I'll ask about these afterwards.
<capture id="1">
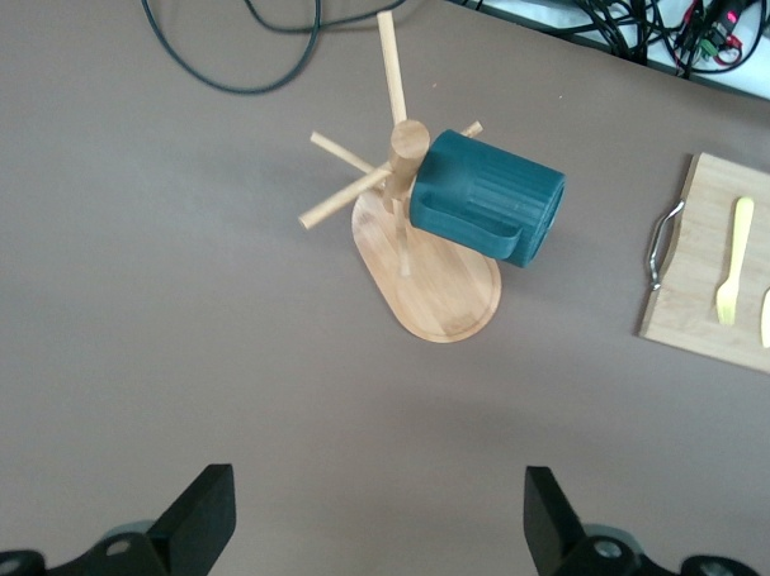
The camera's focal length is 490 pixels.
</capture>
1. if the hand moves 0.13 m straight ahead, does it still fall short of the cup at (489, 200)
yep
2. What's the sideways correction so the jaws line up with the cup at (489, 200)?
right 0.066 m
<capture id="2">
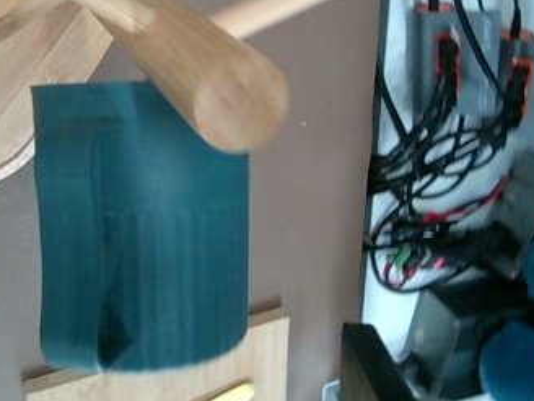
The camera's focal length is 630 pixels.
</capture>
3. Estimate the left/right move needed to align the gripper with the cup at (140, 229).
left 0.007 m
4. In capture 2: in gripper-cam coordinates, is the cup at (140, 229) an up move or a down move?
up
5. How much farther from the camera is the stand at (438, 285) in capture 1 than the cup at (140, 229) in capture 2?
0.394 m
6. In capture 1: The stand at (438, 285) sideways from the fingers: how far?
right 0.044 m
